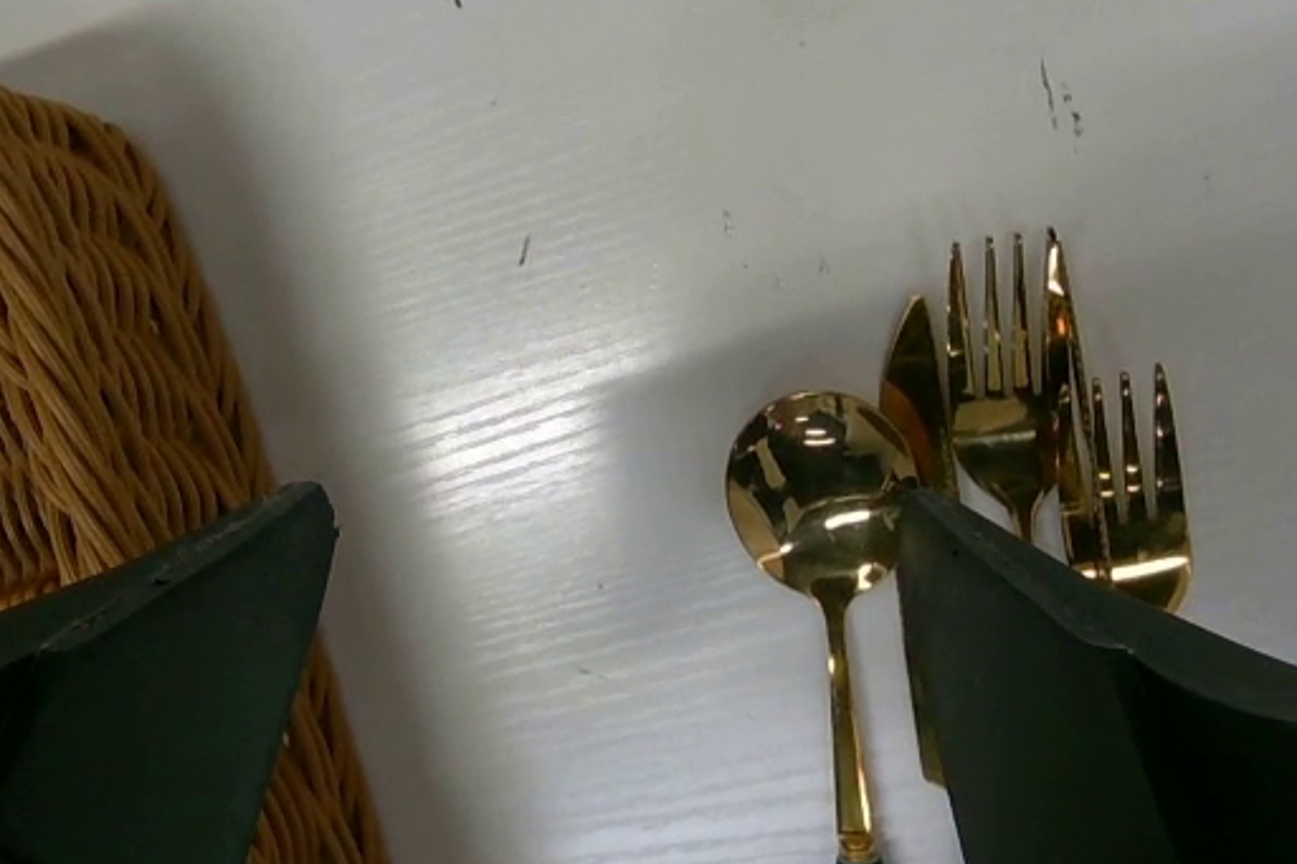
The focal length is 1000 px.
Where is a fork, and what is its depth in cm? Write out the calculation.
Position in the image: (999, 414)
Endpoints: (948, 394), (1051, 383)
Apparent size = √((1051 - 948)² + (394 - 383)²) = 104 px
Physical size ≈ 2.0 cm
Distance = focal length × physical size / apparent size = 1000 × 2.0 / 104 = 19.2 cm
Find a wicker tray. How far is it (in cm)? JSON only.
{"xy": [31, 409], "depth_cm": 18.8}
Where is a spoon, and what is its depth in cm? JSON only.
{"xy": [819, 467], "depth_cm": 18.7}
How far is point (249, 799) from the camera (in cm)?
12.1
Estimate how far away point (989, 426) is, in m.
0.20
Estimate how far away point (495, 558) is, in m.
0.23
